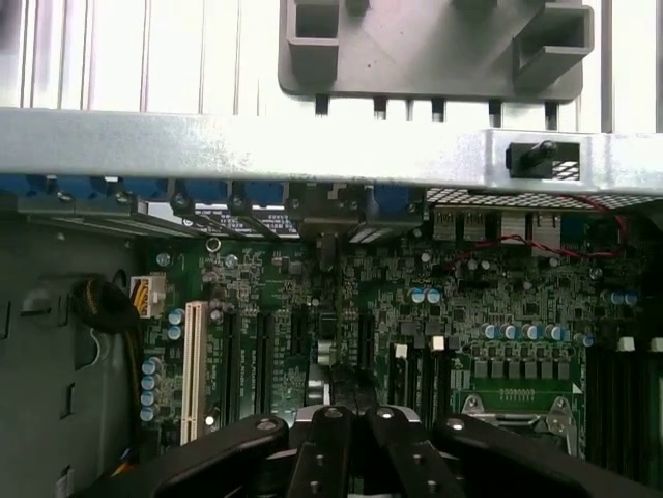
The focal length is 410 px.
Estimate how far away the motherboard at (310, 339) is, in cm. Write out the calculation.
Actual span ≈ 27.4 cm
Edge pixels: (144, 337), (594, 343)
Span in the image = √((594 - 144)² + (343 - 337)²) = 450 px
Depth = focal length × actual span / span in the image = 410 × 27.4 / 450 = 25.0 cm
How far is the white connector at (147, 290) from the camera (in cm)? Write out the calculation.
Actual span ≈ 2.3 cm
Edge pixels: (147, 276), (147, 317)
Span in the image = 317 - 276 = 41 px
Depth = focal length × actual span / span in the image = 410 × 2.3 / 41 = 23.0 cm
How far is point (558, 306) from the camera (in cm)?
25.3
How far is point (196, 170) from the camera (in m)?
0.103
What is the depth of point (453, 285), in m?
0.252
